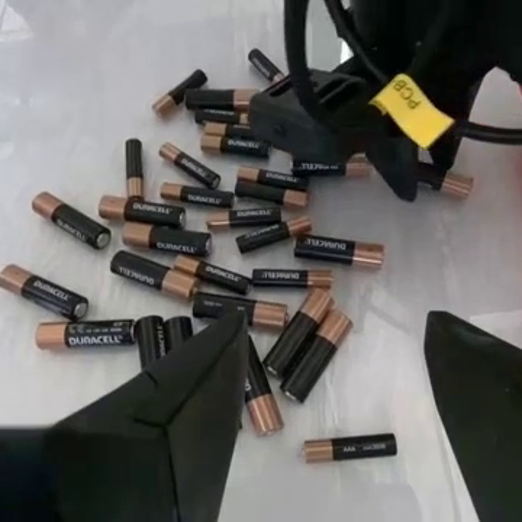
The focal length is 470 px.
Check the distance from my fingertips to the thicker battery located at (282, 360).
126mm.
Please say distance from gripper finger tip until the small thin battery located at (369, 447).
131mm.
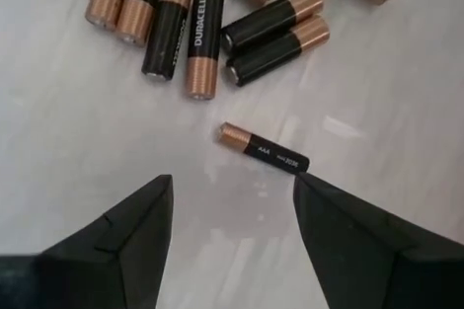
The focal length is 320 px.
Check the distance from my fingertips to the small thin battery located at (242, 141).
38mm.
